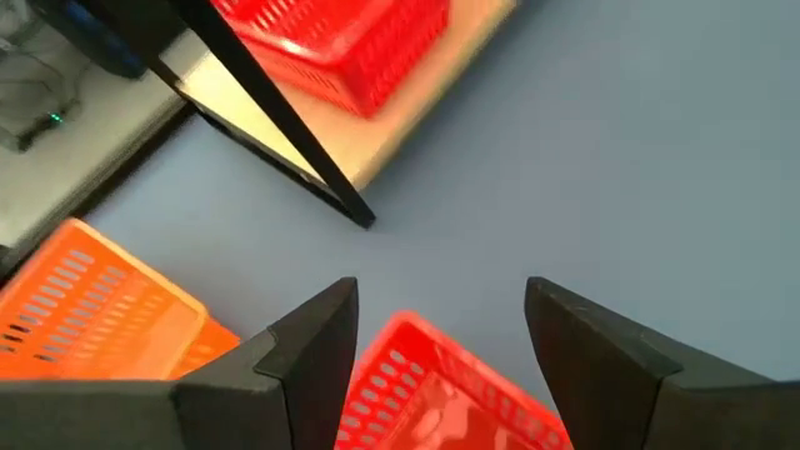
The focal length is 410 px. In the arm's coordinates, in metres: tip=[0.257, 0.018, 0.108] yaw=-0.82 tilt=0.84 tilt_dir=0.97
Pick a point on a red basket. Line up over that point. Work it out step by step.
Red basket: pixel (436, 394)
Going straight down, the gripper lands at: (466, 346)
Offset right in the picture ≈ -0.022 m
Offset up in the picture ≈ -0.015 m
Picture right, in the arm's axes = (cos(yaw), sin(yaw)) = (cos(-0.82), sin(-0.82)) = (0.682, -0.731)
Picture up, in the arm's axes = (-sin(yaw), cos(yaw)) = (0.731, 0.682)
Move = offset right · picture right + offset up · picture up = -0.022 · (0.682, -0.731) + (-0.015) · (0.731, 0.682) = (-0.026, 0.006) m
Goal = tip + move = (0.257, 0.018) + (-0.026, 0.006) = (0.231, 0.024) m
Distance to move = √((-0.026)² + 0.006²) = 0.027 m
Already lined up (within 0.02 m)? 0.027 ≥ 0.02, so no
